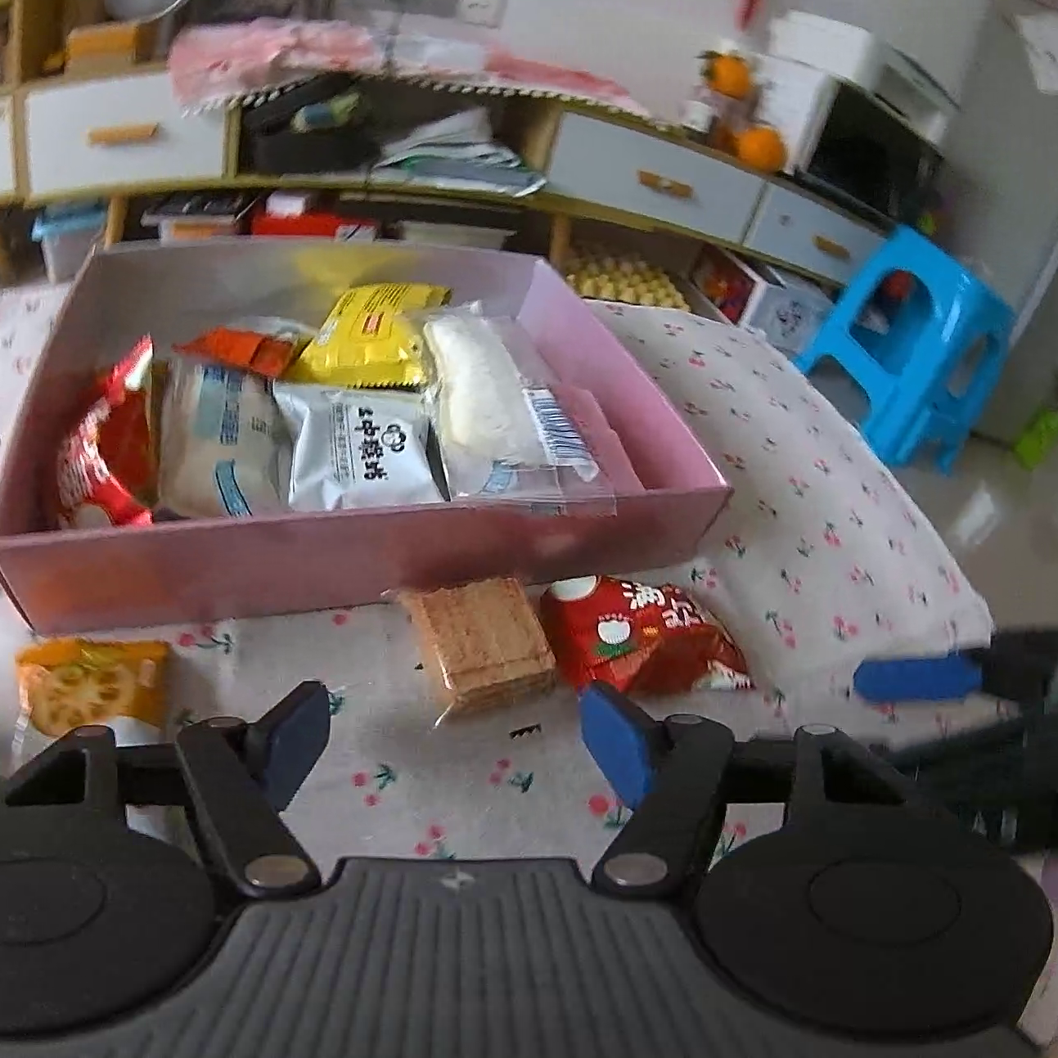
### For moving the red snack packet at 640,637 to the yellow packet at 370,334, state the direction in the image: up or down.
up

### For the pink box at 263,567 to end up at the wafer pack, does it shift right or left?
right

### Is the wafer pack over 80 millimetres across?
no

### Tell me whether the white packet at 362,448 has to head closer to the camera or farther from the camera to reach the orange packet at 92,686.
closer

### To place the pink box at 263,567 at the red snack packet at 640,637, which direction across the image would it travel, left or right?
right

### Is the white packet at 362,448 to the left or right of the red snack packet at 640,637 in the image?
left

### Which side of the image would the red snack packet at 640,637 move toward on its way to the orange packet at 92,686, the left or the right?
left

### How does the yellow packet at 370,334 compare with the pink box at 263,567 in distance from the camera? Answer farther or closer.
farther

